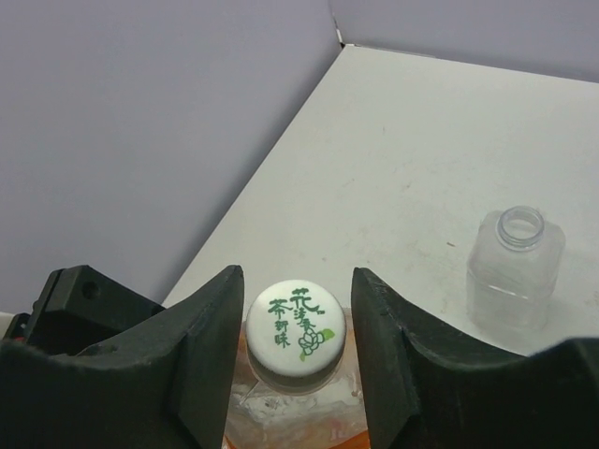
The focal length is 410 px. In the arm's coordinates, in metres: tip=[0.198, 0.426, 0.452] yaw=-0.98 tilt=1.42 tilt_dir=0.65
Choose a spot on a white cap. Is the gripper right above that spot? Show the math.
White cap: at (294, 318)
Going straight down, the gripper lands at: (418, 408)
Gap right in the picture ~ 0.007 m, ignoring height (the point only appears left of the landing spot because of the viewpoint)
Gap up in the picture ~ -0.023 m, ignoring height (the point only appears above the landing spot because of the viewpoint)
Picture right, in the arm's axes = (cos(yaw), sin(yaw)) = (cos(-0.98), sin(-0.98)) = (0.557, -0.830)
Picture up, in the arm's axes = (-sin(yaw), cos(yaw)) = (0.830, 0.557)
Move = gap right * picture right + gap up * picture up = 0.007 * (0.557, -0.830) + (-0.023) * (0.830, 0.557) = (-0.015, -0.019) m
Target = tip + move = (0.198, 0.426) + (-0.015, -0.019) = (0.183, 0.407) m
Distance to move = sqrt((-0.015)**2 + (-0.019)**2) = 0.024 m
Lined up (within 0.02 m)? 0.024 >= 0.02, so no
